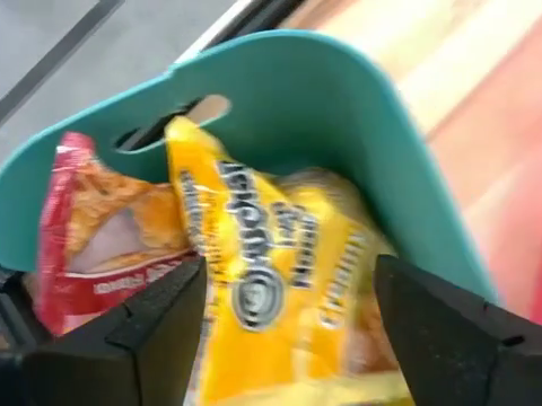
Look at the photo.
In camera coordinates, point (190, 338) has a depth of 8.7 centimetres.
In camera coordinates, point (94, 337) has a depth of 5.9 centimetres.
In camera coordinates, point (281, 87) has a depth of 16.6 centimetres.
